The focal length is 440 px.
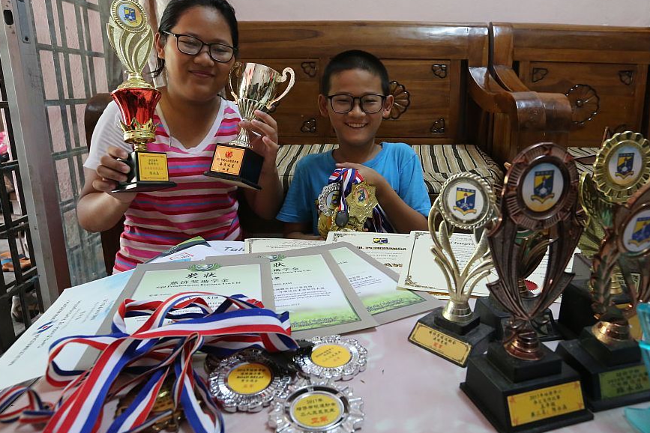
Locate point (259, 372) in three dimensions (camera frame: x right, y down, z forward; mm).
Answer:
(-70, 169, 484)

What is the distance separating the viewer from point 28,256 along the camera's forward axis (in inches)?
74.9

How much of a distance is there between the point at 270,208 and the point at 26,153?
3.04ft

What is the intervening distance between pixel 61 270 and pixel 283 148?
0.96m

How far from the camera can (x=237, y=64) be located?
39.8 inches

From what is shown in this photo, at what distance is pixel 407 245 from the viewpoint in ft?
2.82

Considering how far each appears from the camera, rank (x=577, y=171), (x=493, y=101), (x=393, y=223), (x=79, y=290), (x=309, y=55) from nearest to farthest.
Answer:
(x=577, y=171) → (x=79, y=290) → (x=393, y=223) → (x=493, y=101) → (x=309, y=55)

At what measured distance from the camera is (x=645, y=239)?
0.43 meters

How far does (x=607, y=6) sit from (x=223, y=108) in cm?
205

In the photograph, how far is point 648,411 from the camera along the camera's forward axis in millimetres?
407

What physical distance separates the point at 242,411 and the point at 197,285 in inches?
10.9

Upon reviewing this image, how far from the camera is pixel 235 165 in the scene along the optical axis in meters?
0.97

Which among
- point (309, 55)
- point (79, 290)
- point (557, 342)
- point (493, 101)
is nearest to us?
point (557, 342)

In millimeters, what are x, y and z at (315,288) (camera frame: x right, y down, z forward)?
(-14, 109, 671)

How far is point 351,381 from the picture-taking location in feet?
1.58

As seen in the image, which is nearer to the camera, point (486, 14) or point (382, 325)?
point (382, 325)

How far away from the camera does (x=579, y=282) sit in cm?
56

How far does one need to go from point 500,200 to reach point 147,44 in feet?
2.83

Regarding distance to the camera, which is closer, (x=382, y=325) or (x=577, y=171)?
(x=577, y=171)

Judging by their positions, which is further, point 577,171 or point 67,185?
point 67,185

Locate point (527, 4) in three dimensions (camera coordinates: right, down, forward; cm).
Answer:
(101, -105, 208)

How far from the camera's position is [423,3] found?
209 centimetres

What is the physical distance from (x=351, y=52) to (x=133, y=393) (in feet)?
3.16
